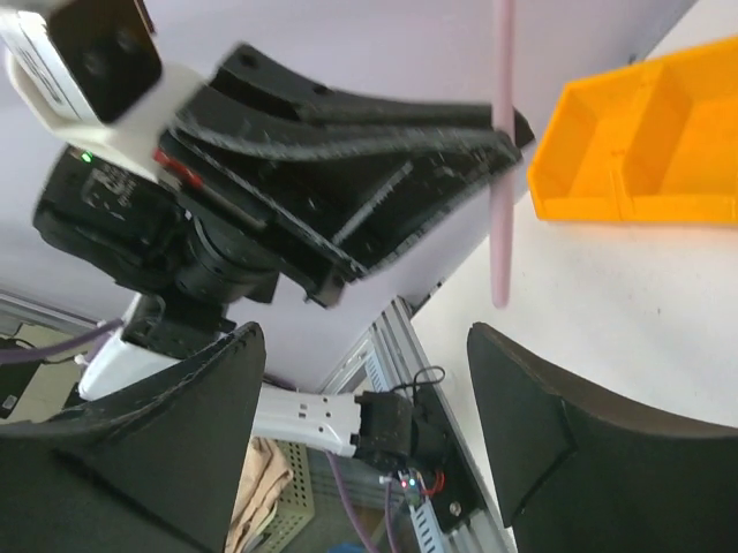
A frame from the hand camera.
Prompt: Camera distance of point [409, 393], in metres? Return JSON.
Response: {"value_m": 0.683}

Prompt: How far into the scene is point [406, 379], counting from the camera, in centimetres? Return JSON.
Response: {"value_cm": 71.4}

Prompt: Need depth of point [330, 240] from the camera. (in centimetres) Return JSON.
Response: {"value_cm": 18.4}

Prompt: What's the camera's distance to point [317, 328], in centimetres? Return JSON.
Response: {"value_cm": 84.1}

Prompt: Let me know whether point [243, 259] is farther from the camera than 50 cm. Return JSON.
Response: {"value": false}

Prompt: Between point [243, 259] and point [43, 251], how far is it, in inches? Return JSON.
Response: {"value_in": 23.4}

